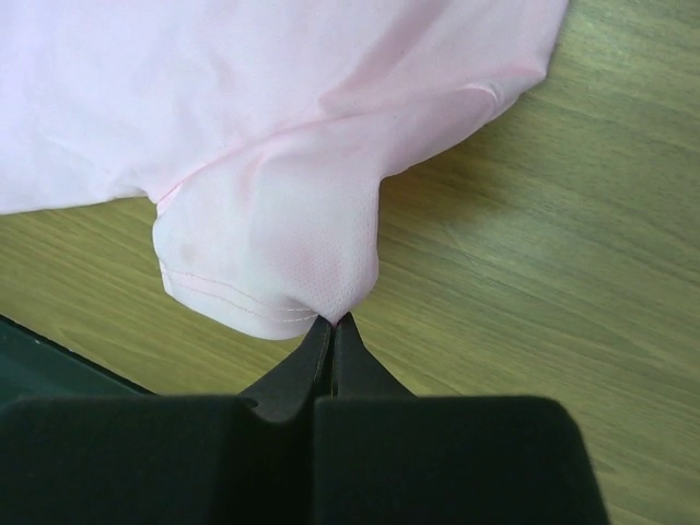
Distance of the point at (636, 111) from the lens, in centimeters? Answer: 16.0 cm
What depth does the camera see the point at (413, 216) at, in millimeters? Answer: 204 mm
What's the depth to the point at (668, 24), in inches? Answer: 5.8 in
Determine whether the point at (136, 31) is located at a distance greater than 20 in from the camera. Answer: no
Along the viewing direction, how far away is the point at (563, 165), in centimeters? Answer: 17.5 cm
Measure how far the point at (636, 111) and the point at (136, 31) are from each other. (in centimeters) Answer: 21.9 cm
